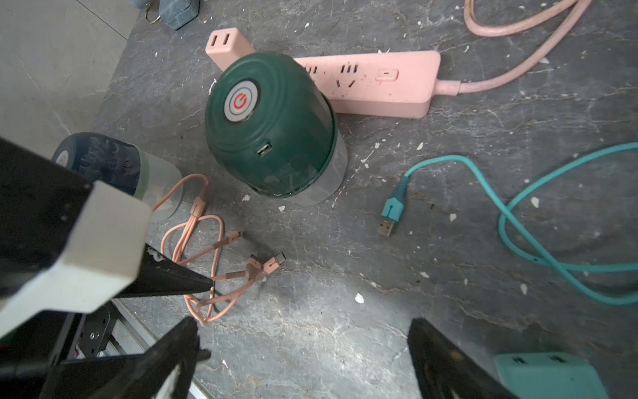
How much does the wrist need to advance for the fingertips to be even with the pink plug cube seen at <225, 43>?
20.4 cm
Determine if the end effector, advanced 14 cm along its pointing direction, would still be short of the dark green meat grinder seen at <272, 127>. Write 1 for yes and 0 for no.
0
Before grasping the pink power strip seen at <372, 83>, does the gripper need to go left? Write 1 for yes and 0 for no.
0
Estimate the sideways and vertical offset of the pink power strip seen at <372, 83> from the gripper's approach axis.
Right: 5.5 cm, up: 8.5 cm
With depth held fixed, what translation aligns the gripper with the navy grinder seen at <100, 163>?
Left: 21.3 cm, up: 1.7 cm
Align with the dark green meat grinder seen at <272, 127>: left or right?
Left
